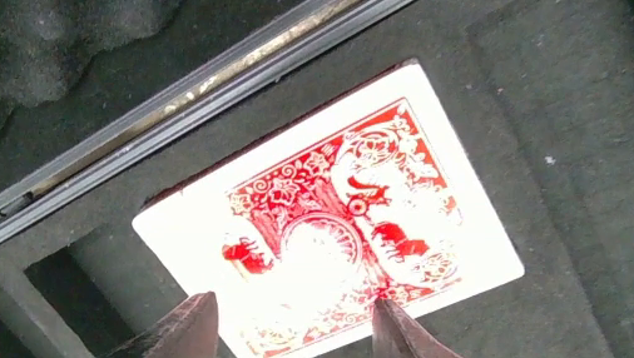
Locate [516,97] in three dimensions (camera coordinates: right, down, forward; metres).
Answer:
(0.056, -0.023, 0.154)

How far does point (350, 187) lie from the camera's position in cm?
14.1

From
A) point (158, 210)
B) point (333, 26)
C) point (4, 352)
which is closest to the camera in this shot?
point (333, 26)

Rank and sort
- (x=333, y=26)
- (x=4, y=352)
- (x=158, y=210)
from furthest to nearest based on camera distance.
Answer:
(x=4, y=352) → (x=158, y=210) → (x=333, y=26)

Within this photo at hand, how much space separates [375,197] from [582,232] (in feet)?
0.240

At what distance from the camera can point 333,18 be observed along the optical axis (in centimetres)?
13.2

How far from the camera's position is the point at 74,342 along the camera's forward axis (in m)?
0.186

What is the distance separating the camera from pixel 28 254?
0.570ft

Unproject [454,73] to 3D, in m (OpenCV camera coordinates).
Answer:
(0.033, -0.026, 0.133)

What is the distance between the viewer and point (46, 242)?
0.171 m

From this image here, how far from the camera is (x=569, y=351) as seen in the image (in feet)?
0.522

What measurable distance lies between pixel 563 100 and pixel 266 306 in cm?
10.4

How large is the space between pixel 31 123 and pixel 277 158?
0.075 metres

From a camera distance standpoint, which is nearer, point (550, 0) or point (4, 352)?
point (550, 0)

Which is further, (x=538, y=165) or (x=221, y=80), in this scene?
(x=538, y=165)

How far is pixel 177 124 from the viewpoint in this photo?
5.79 inches

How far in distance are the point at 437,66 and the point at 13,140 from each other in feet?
0.402

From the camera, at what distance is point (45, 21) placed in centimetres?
13.0

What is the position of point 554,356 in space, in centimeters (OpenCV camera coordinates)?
(7.3, 5.4, 16.1)

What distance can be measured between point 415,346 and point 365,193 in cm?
5.0

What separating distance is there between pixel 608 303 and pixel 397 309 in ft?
0.303

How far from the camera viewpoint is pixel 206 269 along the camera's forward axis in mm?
158
